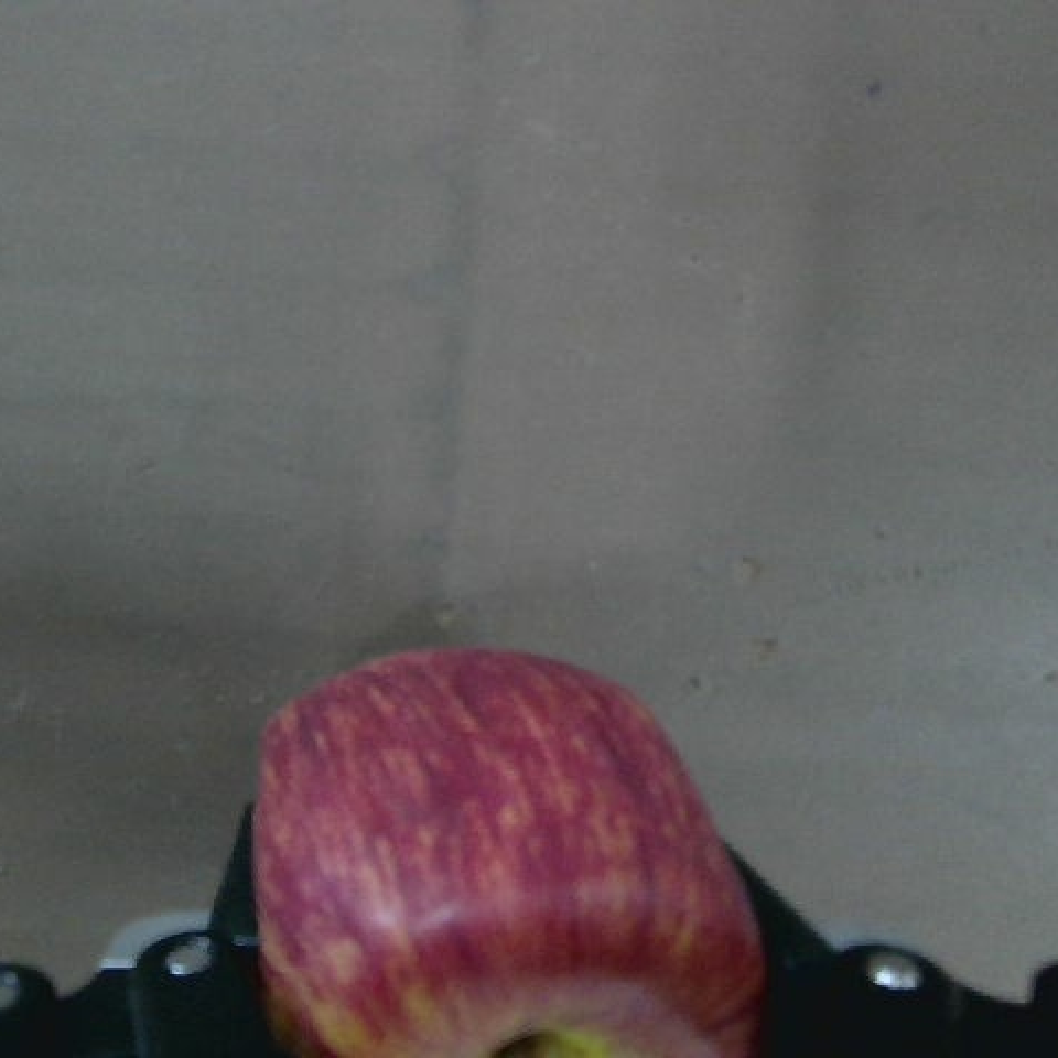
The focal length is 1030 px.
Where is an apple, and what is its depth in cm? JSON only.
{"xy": [497, 876], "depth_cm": 10.2}
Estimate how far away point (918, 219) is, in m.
0.153
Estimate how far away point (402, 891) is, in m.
0.101
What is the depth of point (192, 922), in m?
0.176
